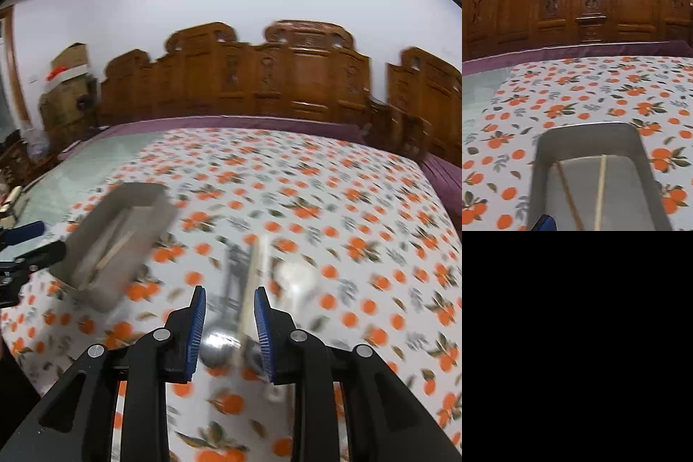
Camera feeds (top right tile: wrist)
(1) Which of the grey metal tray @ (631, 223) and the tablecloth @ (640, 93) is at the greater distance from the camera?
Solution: the tablecloth
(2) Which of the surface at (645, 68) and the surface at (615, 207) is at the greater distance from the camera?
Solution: the surface at (645, 68)
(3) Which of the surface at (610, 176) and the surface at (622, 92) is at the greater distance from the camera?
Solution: the surface at (622, 92)
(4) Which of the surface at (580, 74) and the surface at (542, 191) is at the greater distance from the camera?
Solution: the surface at (580, 74)
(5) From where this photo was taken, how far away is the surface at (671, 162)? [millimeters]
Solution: about 290 millimetres
